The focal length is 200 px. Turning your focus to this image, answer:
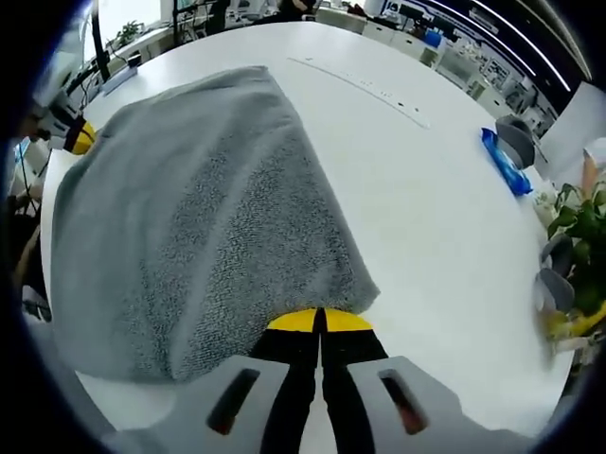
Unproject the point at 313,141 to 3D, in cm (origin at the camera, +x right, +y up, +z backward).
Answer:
(0.1, 7.9, -18.5)

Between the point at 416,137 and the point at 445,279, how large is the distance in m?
0.18

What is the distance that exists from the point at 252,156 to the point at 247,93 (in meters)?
0.11

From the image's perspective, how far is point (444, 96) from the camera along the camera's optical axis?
362 mm

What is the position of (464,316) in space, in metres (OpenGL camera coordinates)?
(0.141, -0.088, -0.131)

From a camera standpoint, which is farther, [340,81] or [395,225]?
[340,81]

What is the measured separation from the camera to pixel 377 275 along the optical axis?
0.14 m

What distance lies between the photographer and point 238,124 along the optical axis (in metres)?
0.17

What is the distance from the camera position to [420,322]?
12.6 cm

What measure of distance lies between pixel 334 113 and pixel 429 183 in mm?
135

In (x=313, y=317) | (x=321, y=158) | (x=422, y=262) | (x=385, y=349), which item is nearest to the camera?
(x=313, y=317)

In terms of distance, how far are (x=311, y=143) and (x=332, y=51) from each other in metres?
0.38

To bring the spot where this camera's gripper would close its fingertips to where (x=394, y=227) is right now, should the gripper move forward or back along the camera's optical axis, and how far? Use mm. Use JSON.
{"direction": "forward", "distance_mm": 30}

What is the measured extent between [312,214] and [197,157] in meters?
0.11

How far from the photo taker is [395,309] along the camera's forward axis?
12.8 cm

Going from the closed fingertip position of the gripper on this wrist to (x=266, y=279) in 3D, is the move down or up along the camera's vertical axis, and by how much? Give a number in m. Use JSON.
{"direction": "up", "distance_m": 0.021}

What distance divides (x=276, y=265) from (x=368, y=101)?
25.9cm

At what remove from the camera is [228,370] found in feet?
0.16

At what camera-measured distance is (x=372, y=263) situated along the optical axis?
14.0cm

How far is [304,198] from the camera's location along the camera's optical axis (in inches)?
5.68

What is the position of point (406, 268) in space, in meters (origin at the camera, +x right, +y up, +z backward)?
(0.074, -0.037, -0.143)

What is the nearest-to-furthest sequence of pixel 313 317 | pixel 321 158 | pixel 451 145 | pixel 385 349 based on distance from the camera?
1. pixel 313 317
2. pixel 385 349
3. pixel 321 158
4. pixel 451 145

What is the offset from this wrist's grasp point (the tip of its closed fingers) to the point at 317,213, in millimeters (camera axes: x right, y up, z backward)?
(-8, 61, -12)

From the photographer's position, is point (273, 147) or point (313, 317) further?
point (273, 147)

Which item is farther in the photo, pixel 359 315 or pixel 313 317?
pixel 359 315

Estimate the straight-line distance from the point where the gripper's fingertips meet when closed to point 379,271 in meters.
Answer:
0.04

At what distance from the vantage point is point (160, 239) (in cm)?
11.3
